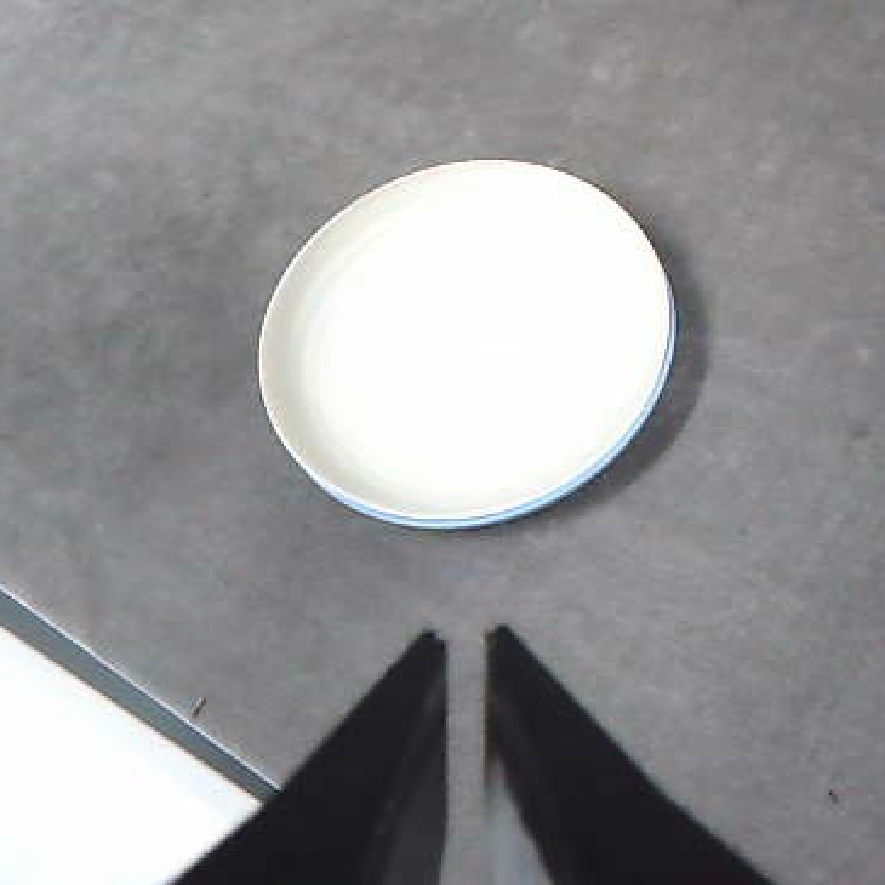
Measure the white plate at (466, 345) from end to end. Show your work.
Physical size: about 20.0 cm
Edges: (280, 437), (653, 251)
Apparent size = sqrt((653 - 280)^2 + (437 - 251)^2) = 417 px
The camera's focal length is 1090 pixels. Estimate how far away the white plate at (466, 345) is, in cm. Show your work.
Distance = focal length * physical size / apparent size = 1090 * 20.0 / 417 = 52.3 cm
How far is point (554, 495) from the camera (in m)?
0.477
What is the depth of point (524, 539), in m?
0.488
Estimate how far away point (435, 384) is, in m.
0.534
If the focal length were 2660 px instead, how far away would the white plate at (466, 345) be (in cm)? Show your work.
Distance = focal length * physical size / apparent size = 2660 * 20.0 / 417 = 127.6 cm
